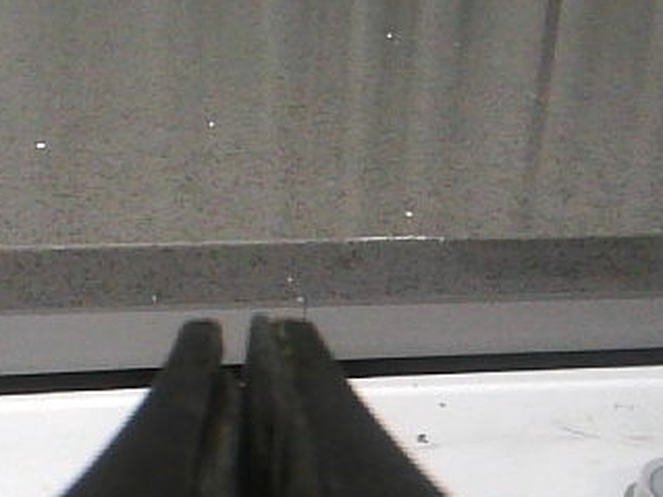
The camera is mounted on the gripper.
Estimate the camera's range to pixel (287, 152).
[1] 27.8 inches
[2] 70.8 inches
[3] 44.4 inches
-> 1
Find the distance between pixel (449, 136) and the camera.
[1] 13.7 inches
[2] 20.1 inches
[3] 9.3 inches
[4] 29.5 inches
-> 4
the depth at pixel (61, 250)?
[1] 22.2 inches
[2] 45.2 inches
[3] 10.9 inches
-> 1
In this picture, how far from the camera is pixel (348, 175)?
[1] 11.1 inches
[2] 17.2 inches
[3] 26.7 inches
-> 3
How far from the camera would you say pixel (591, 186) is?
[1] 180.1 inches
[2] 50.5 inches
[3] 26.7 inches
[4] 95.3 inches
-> 3
